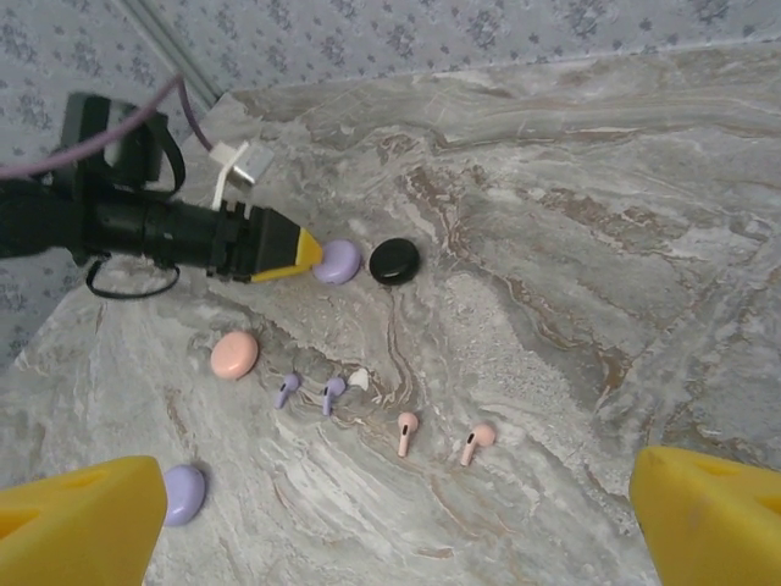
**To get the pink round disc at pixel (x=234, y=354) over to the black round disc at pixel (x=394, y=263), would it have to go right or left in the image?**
right

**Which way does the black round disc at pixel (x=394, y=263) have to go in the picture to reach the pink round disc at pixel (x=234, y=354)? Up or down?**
down

